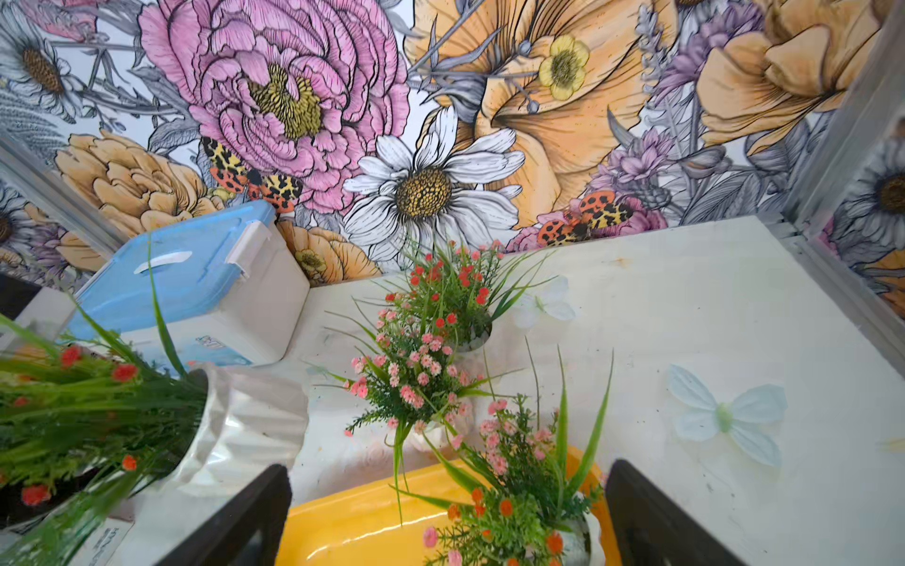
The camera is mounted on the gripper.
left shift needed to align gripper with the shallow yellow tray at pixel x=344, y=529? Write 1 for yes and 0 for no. 1
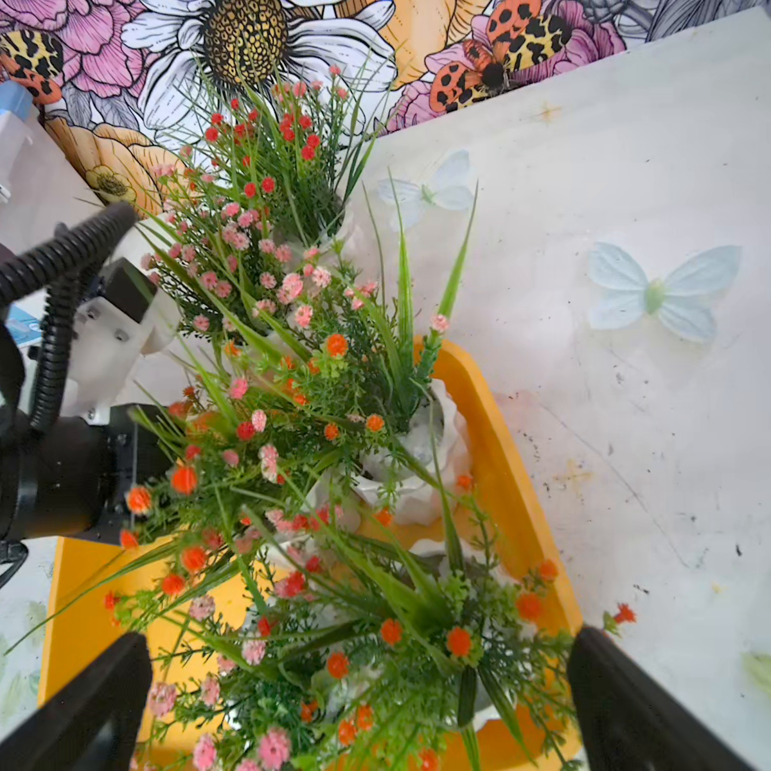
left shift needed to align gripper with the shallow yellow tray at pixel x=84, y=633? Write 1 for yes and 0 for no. 1
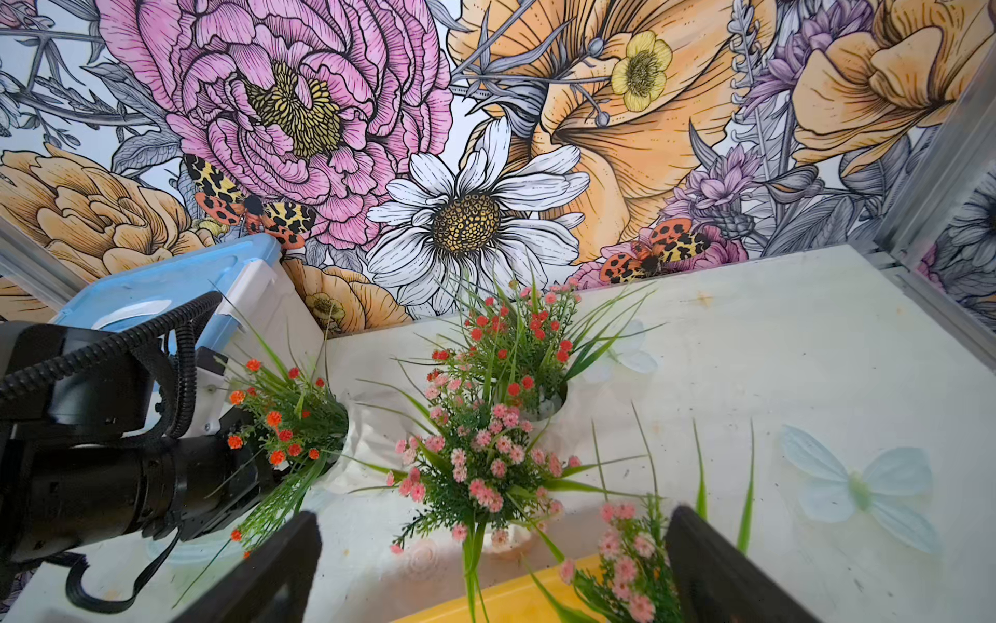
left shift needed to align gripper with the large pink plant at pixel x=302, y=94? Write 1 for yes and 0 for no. 1
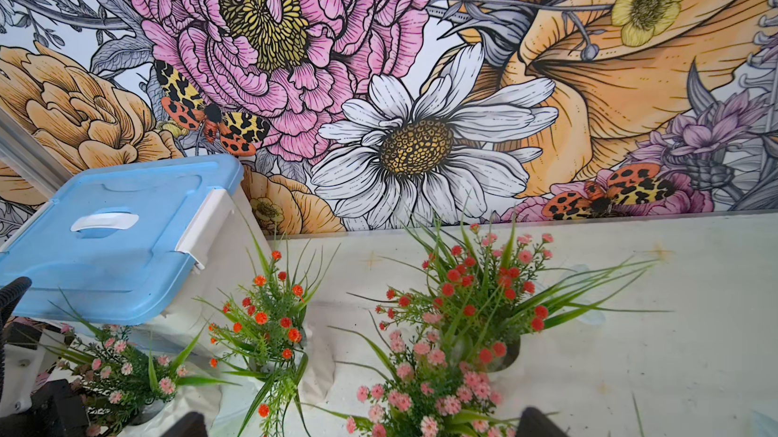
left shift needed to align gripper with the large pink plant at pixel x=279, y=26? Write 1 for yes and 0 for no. 1
